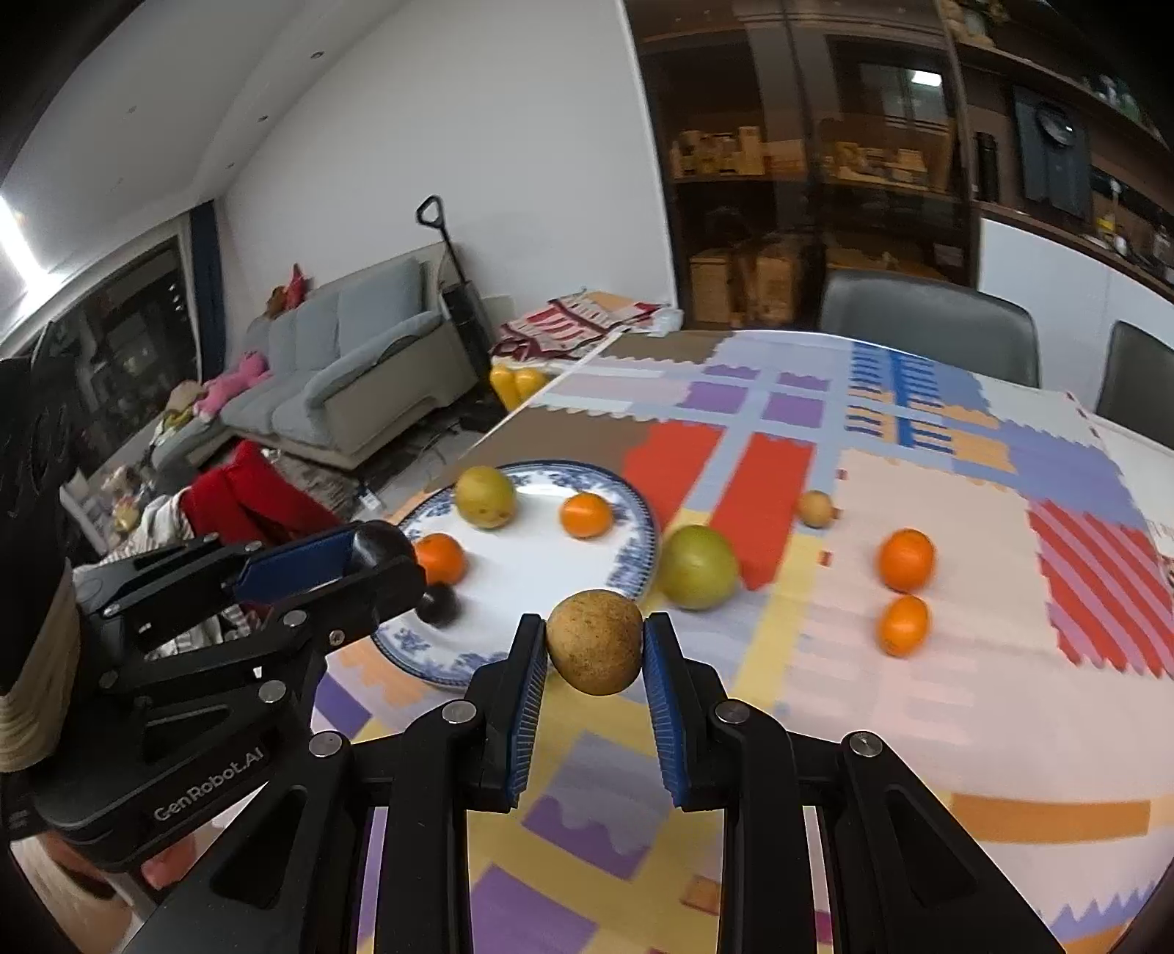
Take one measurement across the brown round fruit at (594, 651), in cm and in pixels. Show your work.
Real size: about 2.9 cm
Endpoints: (594, 589), (594, 696)
Size in pixels = 696 - 589 = 107 px
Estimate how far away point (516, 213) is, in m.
1.539
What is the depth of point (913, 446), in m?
0.341
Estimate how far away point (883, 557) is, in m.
0.236
